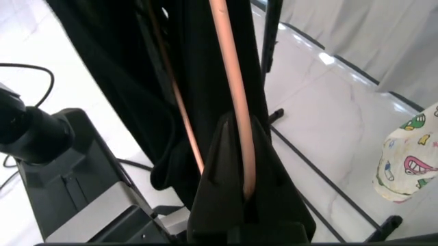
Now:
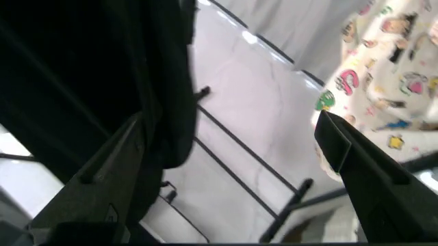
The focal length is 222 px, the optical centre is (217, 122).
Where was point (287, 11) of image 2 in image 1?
[370, 30]
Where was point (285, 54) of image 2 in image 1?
[368, 74]
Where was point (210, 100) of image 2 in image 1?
[283, 122]
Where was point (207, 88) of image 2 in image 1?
[281, 110]
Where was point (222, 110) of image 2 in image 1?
[294, 132]
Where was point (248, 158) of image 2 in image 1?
[322, 183]
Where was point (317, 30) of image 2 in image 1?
[409, 48]
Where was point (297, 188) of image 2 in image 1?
[379, 224]
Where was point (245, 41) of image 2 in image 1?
[321, 62]
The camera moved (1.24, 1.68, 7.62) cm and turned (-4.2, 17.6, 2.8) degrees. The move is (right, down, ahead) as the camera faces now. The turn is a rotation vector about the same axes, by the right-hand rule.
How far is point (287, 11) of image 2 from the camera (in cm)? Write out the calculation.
Same point in image 1: (370, 30)
Lens distortion: small
With the camera's turn undone = (370, 30) rotated by (4.2, -17.6, -2.8) degrees = (284, 20)
Parallax in y = 20 - 11 = 9 px, too small to triangulate
Depth by eye: about 133.6 cm
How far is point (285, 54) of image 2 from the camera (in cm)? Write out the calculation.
Same point in image 1: (368, 74)
Lens distortion: small
With the camera's turn undone = (368, 74) rotated by (4.2, -17.6, -2.8) degrees = (283, 59)
Parallax in y = 59 - 54 = 5 px, too small to triangulate
Depth by eye: about 148.5 cm
